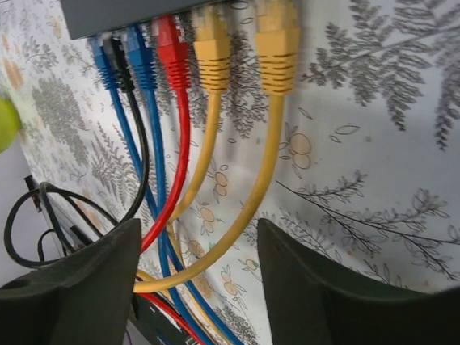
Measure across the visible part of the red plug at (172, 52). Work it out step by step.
Real size ~ 1.5 cm
Opposite edges: (158, 53), (188, 52)
Size in pixels = sqrt((188 - 158)**2 + (53 - 52)**2) = 30 px
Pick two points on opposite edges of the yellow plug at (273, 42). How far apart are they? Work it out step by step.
Real size ~ 1.4 cm
Opposite edges: (256, 42), (297, 42)
Size in pixels = 297 - 256 = 41 px
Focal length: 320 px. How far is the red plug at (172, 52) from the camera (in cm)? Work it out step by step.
Depth = focal length * real size / size in pixels = 320 * 1.5 / 30 = 16.0 cm
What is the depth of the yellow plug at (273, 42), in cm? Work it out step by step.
Depth = focal length * real size / size in pixels = 320 * 1.4 / 41 = 10.9 cm
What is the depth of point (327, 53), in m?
0.112
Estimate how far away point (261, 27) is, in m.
0.108
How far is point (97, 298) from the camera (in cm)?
8.6
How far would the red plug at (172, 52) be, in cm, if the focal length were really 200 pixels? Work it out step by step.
Depth = focal length * real size / size in pixels = 200 * 1.5 / 30 = 10.0 cm
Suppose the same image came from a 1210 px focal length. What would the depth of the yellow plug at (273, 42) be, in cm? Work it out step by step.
Depth = focal length * real size / size in pixels = 1210 * 1.4 / 41 = 41.3 cm
